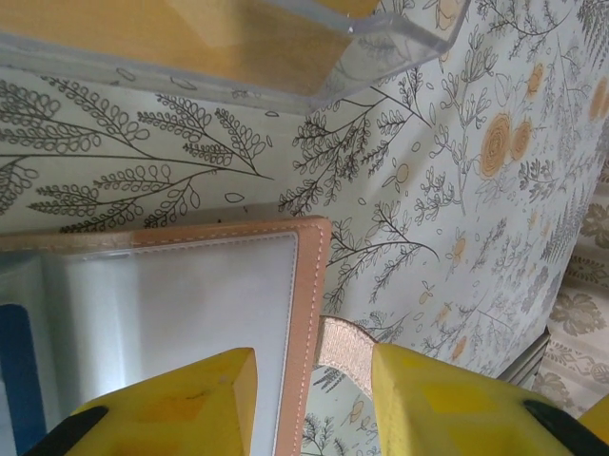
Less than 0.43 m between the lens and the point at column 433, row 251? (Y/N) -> Y.
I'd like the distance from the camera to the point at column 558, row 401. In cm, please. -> 58.3 cm.
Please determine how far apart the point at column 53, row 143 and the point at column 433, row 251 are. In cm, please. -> 18.7 cm.
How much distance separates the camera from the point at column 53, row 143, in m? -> 0.077 m.
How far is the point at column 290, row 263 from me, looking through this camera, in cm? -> 11.5 cm.
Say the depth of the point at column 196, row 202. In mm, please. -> 103 mm.
